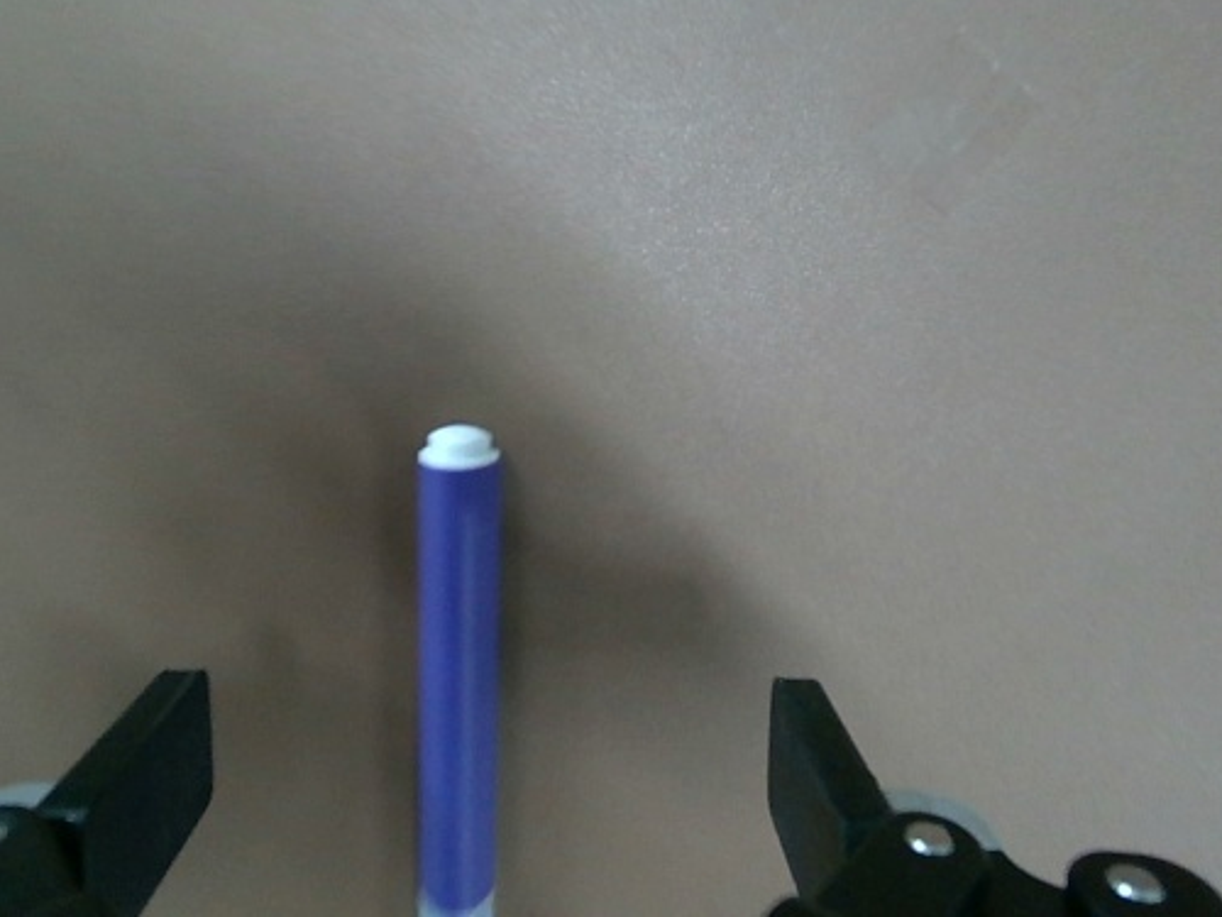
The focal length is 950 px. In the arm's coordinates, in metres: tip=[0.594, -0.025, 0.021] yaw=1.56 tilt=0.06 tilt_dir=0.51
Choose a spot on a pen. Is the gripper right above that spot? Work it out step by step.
Pen: pixel (460, 683)
Going straight down, the gripper lands at: (494, 670)
Error right in the picture ≈ -0.006 m
Error up in the picture ≈ -0.001 m
Picture right, in the arm's axes = (cos(yaw), sin(yaw)) = (cos(1.56), sin(1.56)) = (0.011, 1.000)
Picture up, in the arm's axes = (-sin(yaw), cos(yaw)) = (-1.000, 0.011)
Move = error right * picture right + error up * picture up = -0.006 * (0.011, 1.000) + (-0.001) * (-1.000, 0.011) = (0.001, -0.006) m
Goal = tip + move = (0.594, -0.025) + (0.001, -0.006) = (0.595, -0.031) m
Length of the move = sqrt(0.001^2 + (-0.006)^2) = 0.006 m
Lined up (within 0.02 m)? 0.006 < 0.02, so yes
